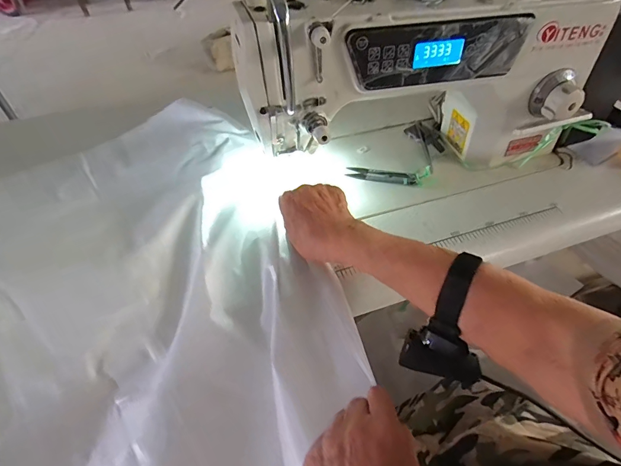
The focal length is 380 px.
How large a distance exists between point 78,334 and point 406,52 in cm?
41.2

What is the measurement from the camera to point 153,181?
1.698ft

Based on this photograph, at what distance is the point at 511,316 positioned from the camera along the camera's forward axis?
0.943 feet

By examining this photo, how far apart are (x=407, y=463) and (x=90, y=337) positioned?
30.1 centimetres

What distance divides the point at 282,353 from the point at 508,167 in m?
0.400

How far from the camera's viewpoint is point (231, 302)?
40.3cm

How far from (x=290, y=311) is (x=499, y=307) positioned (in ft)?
0.657

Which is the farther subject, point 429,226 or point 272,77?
point 429,226

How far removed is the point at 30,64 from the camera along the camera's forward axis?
2175 millimetres

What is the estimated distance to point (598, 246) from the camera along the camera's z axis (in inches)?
26.60

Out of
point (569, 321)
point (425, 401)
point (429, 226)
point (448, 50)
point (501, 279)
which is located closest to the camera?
point (569, 321)

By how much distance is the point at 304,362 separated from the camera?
0.363 meters

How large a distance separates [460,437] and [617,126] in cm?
50.8

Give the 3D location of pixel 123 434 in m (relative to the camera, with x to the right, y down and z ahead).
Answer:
(-0.162, 0.178, 0.357)

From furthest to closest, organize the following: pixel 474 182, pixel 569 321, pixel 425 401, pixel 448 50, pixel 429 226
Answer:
pixel 425 401, pixel 474 182, pixel 429 226, pixel 448 50, pixel 569 321

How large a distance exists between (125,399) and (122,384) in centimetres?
1.4

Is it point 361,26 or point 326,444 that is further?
point 361,26

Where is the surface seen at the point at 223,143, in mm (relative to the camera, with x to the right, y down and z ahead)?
(-122, -128, 566)

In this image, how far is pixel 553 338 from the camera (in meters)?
0.266

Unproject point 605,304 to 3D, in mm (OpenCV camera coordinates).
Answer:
(829, 201, 996)

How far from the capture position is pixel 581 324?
257 mm

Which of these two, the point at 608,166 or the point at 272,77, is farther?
the point at 608,166

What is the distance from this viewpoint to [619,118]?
536mm
